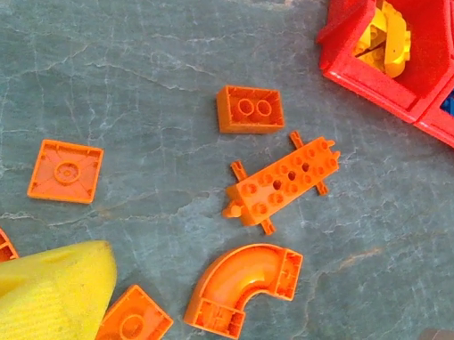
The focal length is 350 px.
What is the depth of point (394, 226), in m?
0.344
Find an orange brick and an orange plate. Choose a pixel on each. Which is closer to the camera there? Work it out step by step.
Orange brick: pixel (249, 110), depth ≈ 27.0 cm
Orange plate: pixel (66, 170), depth ≈ 20.1 cm
Comparison: 20.1 < 27.0
Answer: orange plate
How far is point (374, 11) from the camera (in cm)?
29.9
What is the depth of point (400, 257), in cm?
33.4
